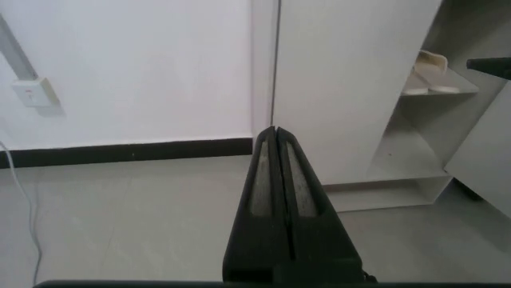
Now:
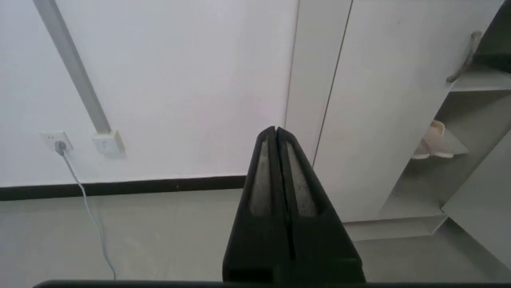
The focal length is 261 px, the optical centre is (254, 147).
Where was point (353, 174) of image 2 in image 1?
[325, 105]
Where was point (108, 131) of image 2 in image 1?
[33, 77]
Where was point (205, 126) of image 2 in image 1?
[153, 71]
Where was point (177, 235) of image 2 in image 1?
[125, 209]
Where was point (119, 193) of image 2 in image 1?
[62, 163]
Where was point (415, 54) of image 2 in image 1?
out of view
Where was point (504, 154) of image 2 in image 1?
out of view
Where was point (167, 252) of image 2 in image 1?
[109, 228]
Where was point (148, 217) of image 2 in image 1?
[93, 189]
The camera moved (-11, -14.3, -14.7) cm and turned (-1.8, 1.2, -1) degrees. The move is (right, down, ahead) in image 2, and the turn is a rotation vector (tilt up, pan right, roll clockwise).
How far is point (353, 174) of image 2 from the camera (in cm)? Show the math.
Match in image 1: (325, 105)
Lens distortion: small
With the camera's turn undone = (325, 105) rotated by (1.8, -1.2, 1) degrees = (320, 98)
Shift in y = 98 − 174 = -76 px
Pixels from centre = 98 − 147 = -49 px
Depth = (focal length × move down − pixels from centre × move ahead) ÷ shift = (261 × (-14.3) − (-49) × (-14.7)) ÷ (-76) = (-3732.3 − 720.3) ÷ (-76) = -4452.6 ÷ (-76) = 58.6 cm
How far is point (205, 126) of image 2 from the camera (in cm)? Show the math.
Match in image 1: (153, 71)
Lens distortion: small
With the camera's turn undone = (153, 71) rotated by (1.8, -1.2, 1) degrees = (147, 59)
Shift in y = 59 − 126 = -67 px
Pixels from centre = 59 − 147 = -88 px
Depth = (focal length × move down − pixels from centre × move ahead) ÷ shift = (261 × (-14.3) − (-88) × (-14.7)) ÷ (-67) = (-3732.3 − 1293.6) ÷ (-67) = -5025.9 ÷ (-67) = 75.0 cm
